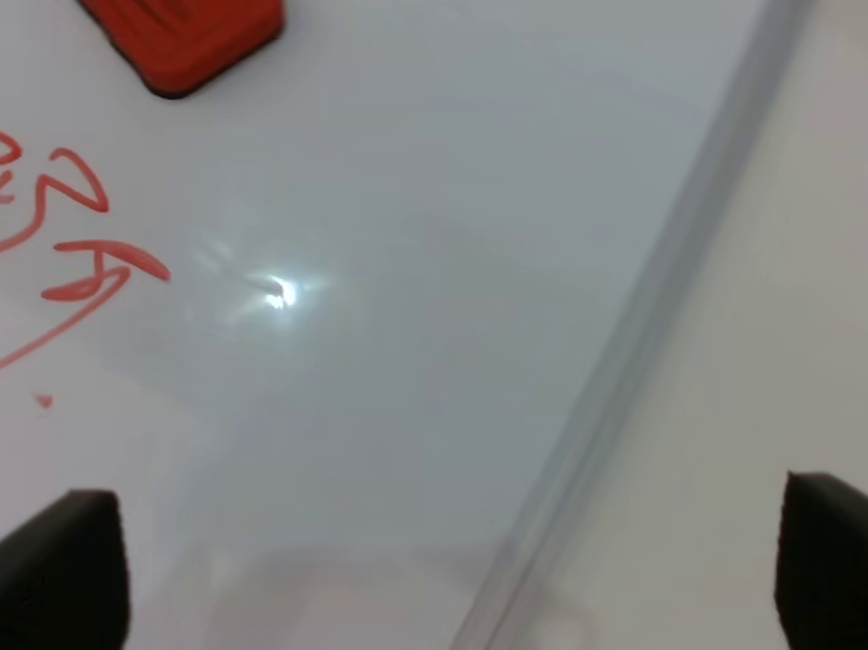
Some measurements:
Going 40 cm along the direction the fingers point: short of the eraser at (185, 11) still? Write 1 for yes and 0 for no.
Answer:
0
what in-plane offset gets the end effector aligned with the eraser at (185, 11) in the wrist cam view
Answer:
7.9 cm to the left, then 4.5 cm up
